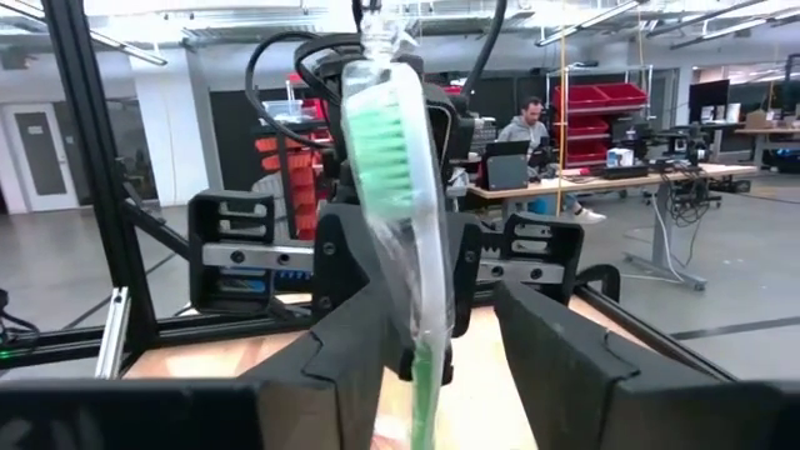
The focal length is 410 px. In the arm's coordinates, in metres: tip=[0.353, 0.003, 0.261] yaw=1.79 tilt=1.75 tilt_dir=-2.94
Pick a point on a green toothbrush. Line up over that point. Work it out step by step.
Green toothbrush: pixel (399, 175)
Where the gripper would land: (444, 350)
Gap right in the image ~ -0.008 m
Gap up in the image ~ -0.013 m (measured in the arm's xy plane; from this camera angle, the point appears above the landing spot)
Image right, in the arm's axes = (cos(yaw), sin(yaw)) = (cos(1.79), sin(1.79)) = (-0.217, 0.976)
Image up, in the arm's axes = (-sin(yaw), cos(yaw)) = (-0.976, -0.217)
Move = gap right * image right + gap up * image up = -0.008 * (-0.217, 0.976) + (-0.013) * (-0.976, -0.217) = (0.014, -0.005) m
New position = tip + move = (0.353, 0.003) + (0.014, -0.005) = (0.367, -0.002) m
Length of the move = sqrt(0.014**2 + (-0.005)**2) = 0.015 m
Already lined up (within 0.02 m)? 0.015 < 0.02, so yes
